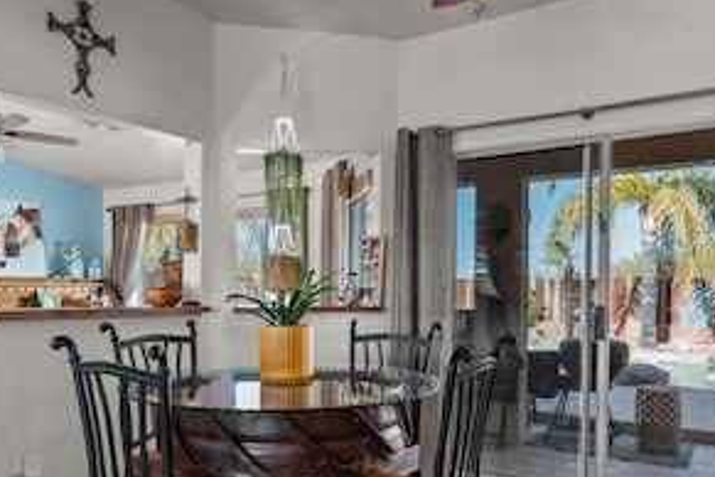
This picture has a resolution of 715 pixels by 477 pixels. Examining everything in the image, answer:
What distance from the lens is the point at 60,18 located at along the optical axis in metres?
3.10

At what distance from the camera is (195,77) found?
3.75 m

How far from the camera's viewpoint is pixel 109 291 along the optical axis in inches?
303

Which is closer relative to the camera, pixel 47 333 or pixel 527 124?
pixel 47 333

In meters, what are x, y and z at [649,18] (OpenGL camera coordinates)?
(1.47, 1.09, -3.40)

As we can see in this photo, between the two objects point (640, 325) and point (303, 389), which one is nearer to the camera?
point (303, 389)

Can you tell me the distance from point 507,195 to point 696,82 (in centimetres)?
112

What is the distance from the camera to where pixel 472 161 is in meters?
4.02

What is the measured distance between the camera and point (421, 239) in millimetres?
3869

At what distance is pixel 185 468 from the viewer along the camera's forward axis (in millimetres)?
2065

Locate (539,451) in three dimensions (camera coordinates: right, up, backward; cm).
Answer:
(110, -131, -380)

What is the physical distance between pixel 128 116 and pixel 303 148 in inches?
41.9

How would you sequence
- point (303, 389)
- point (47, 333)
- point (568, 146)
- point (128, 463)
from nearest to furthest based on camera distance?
point (128, 463) < point (303, 389) < point (47, 333) < point (568, 146)

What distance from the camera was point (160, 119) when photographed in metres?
3.53

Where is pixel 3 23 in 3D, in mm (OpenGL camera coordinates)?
(-1556, 926, -2864)

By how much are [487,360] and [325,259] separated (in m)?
3.57

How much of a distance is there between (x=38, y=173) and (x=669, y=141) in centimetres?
668

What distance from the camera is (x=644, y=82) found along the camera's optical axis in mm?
3372

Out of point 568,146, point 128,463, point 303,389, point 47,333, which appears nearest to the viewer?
point 128,463

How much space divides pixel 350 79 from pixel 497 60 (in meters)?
0.89

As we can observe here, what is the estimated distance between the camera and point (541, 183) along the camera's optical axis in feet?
12.5

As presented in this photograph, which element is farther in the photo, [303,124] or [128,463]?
[303,124]

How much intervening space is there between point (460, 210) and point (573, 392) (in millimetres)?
1283
